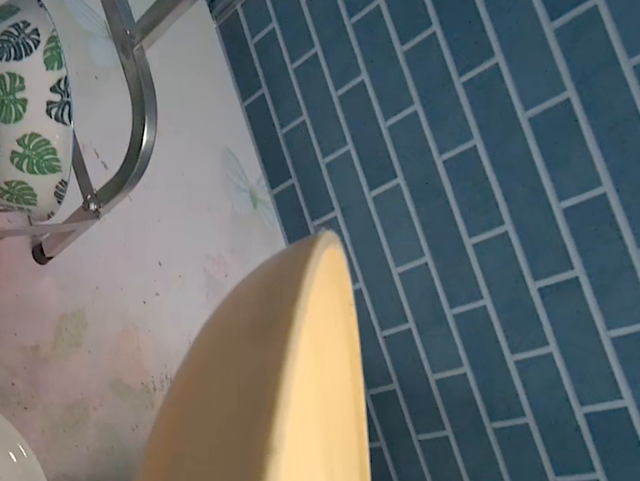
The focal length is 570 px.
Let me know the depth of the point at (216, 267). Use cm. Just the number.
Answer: 62.6
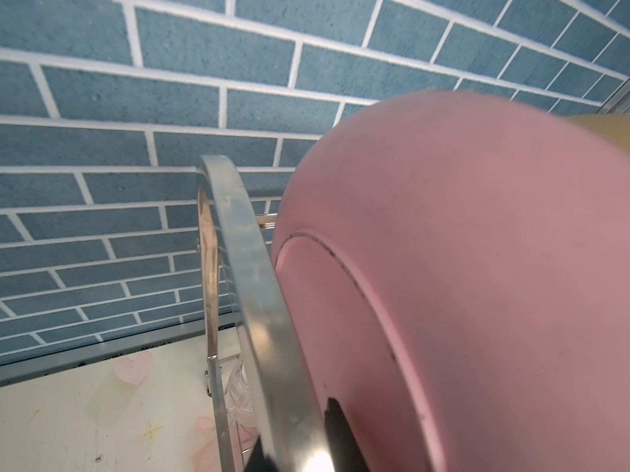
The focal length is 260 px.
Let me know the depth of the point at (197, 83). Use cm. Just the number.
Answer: 22.5
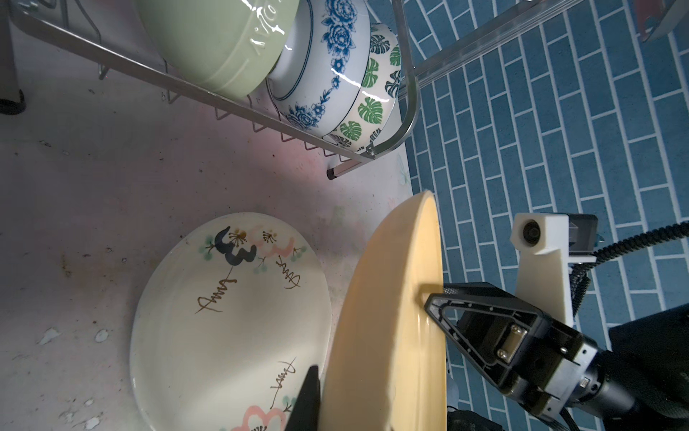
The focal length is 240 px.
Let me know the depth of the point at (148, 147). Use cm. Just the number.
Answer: 19.8
